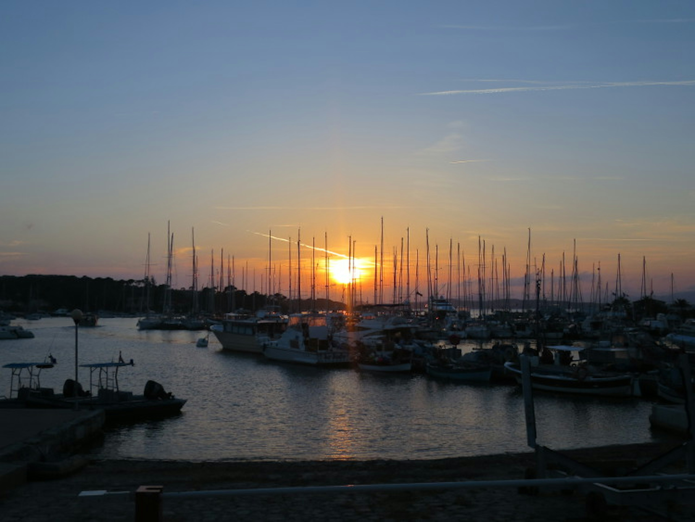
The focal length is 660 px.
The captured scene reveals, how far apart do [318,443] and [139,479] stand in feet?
33.8

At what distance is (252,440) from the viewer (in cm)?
2395

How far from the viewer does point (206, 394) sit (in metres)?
37.3

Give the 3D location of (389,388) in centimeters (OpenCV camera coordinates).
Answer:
(262, 801, 4166)

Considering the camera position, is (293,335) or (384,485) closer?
(384,485)

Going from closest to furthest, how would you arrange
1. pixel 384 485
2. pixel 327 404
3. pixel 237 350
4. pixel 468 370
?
1. pixel 384 485
2. pixel 327 404
3. pixel 468 370
4. pixel 237 350

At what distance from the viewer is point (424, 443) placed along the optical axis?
24.0m

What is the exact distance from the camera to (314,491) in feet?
22.7

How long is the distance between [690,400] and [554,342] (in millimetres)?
71981

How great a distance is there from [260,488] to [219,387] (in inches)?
1259

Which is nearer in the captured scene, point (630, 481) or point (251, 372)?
point (630, 481)

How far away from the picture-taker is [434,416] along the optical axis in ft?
101

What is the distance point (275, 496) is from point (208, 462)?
646 centimetres

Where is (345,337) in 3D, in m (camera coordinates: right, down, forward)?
(-0.24, 7.55, 65.12)

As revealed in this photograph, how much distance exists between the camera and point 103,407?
1013 inches

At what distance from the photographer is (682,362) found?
10.3 meters

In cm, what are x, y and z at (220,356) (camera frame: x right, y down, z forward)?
(-1272, 951, 6619)

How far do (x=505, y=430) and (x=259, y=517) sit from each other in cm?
1874

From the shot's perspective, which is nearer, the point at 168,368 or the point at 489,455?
the point at 489,455

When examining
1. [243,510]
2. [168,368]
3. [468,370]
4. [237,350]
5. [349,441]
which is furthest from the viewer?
[237,350]

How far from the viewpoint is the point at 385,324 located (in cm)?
7131

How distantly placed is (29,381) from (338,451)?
78.3ft

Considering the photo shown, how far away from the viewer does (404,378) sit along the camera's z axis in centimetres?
4691
